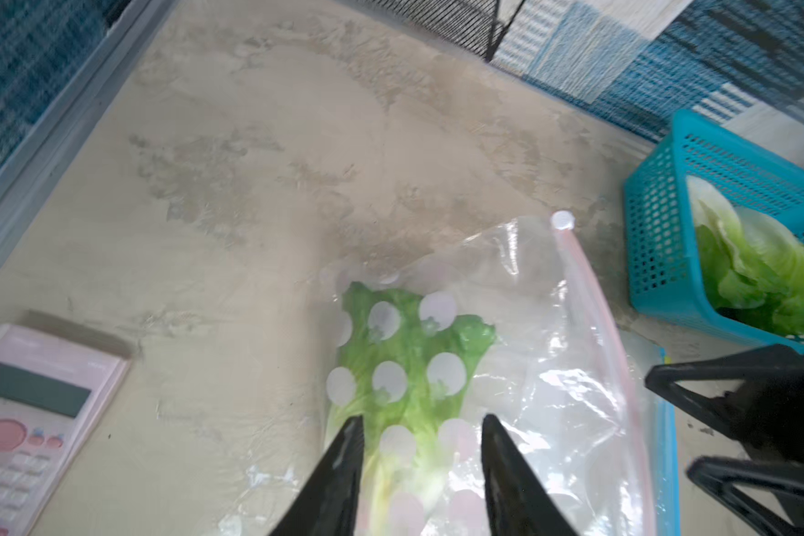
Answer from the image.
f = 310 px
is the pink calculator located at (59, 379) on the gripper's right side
No
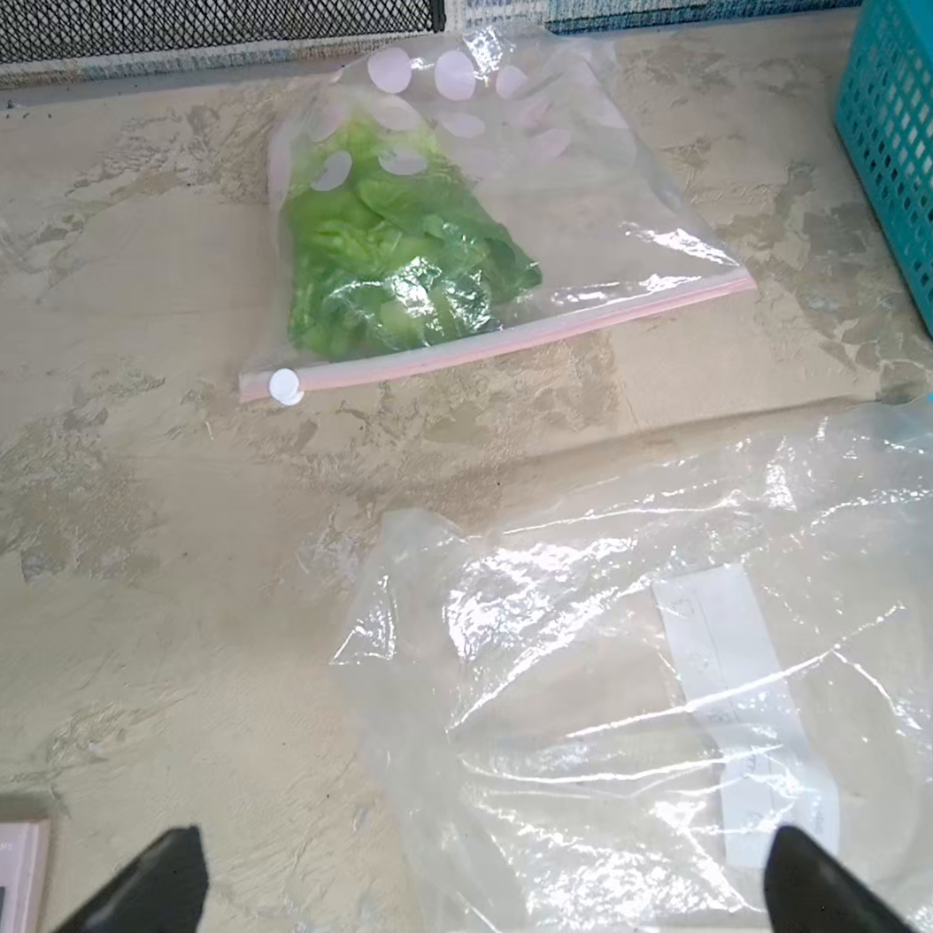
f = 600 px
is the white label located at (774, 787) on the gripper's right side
Yes
